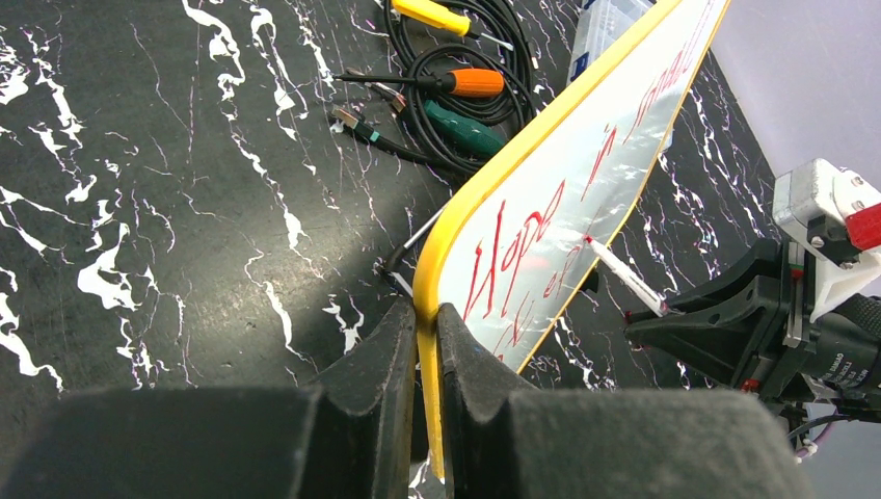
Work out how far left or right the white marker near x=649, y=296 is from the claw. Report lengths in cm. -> 16.4 cm right
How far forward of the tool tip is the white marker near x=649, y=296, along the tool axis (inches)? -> roughly 4.2 in
